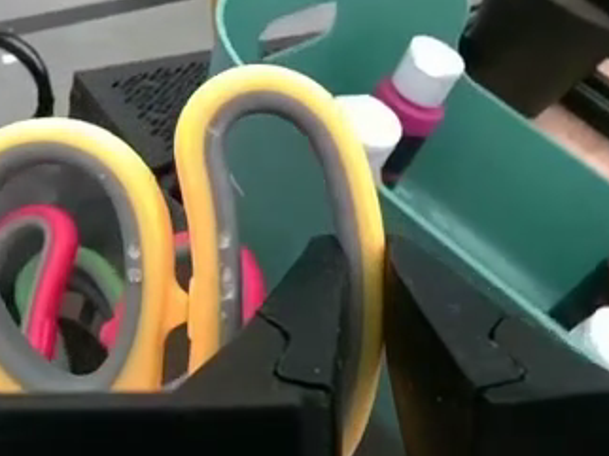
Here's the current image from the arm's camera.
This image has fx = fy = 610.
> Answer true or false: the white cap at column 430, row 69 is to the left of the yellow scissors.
False
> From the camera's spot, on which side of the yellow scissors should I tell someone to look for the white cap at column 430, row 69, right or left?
Right
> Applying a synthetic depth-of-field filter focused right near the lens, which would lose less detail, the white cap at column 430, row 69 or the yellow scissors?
The yellow scissors
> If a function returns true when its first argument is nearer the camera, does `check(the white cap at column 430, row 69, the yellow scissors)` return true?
No
